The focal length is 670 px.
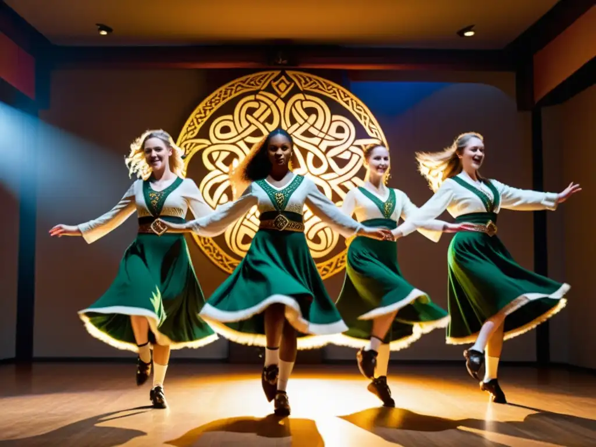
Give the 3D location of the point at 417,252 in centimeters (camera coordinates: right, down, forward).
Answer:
(105, 25, 583)

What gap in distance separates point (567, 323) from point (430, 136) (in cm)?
200

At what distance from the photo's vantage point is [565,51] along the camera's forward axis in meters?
5.18

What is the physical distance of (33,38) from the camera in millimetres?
5645

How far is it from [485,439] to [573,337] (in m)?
3.35

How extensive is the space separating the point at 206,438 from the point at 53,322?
355cm

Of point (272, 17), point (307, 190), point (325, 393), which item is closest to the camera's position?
point (307, 190)

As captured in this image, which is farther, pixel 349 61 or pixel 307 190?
pixel 349 61

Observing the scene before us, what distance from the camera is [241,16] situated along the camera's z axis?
5160mm

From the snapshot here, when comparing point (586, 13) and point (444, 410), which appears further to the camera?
point (586, 13)

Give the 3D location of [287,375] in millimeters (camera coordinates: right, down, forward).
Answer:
(-53, 748, 3287)

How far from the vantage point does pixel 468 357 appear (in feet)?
11.7

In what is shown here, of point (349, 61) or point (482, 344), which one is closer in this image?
point (482, 344)

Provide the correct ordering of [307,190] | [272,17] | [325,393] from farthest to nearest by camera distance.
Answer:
1. [272,17]
2. [325,393]
3. [307,190]

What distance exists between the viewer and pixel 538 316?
3.79m

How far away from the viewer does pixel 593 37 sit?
468cm

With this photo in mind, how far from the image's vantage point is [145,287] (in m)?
3.39

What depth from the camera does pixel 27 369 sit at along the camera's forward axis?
5191 millimetres

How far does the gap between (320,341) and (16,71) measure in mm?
3710

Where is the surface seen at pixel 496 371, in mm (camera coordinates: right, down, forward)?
(1129, 841, 3797)

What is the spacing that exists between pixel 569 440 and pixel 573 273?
329 cm

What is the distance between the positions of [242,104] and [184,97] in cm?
57

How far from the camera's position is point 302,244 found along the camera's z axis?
334cm
